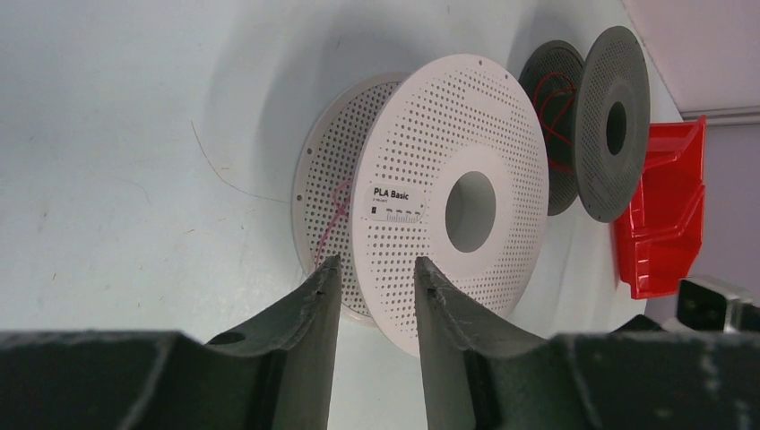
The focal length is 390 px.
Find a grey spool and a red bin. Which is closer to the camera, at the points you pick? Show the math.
Grey spool: pixel (610, 138), depth ≈ 41.4 cm
Red bin: pixel (658, 226), depth ≈ 56.1 cm
Compare the depths: 41.4 < 56.1
Closer to the camera: grey spool
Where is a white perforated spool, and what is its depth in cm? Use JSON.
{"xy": [457, 127], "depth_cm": 23.5}
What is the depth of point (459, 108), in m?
0.23
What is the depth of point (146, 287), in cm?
19.5
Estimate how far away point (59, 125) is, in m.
0.17
